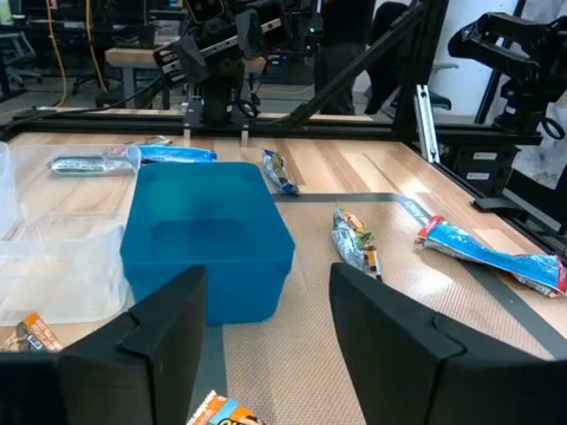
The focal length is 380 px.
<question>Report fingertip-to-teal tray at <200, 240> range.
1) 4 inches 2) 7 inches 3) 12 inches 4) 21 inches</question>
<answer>3</answer>
